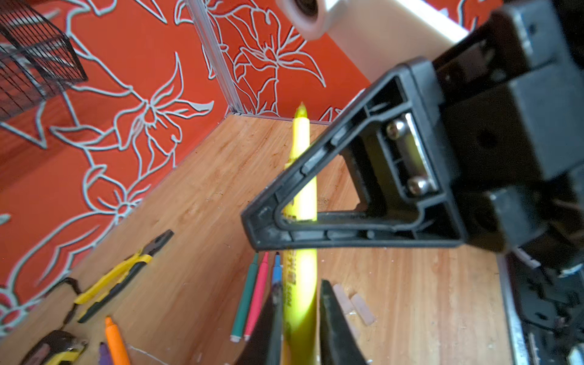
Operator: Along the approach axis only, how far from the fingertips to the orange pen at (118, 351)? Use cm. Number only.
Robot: 10.0
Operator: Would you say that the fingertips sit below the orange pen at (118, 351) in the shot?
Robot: no
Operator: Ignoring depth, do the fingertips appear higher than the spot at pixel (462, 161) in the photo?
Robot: no
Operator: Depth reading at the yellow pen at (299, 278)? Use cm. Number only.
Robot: 8.5
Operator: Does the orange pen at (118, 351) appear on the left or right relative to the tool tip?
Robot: left
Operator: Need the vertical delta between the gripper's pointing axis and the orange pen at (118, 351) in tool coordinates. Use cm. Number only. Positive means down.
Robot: 25.9
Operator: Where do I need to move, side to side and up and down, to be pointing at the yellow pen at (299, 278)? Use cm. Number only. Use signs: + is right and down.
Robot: 0.2, -1.4
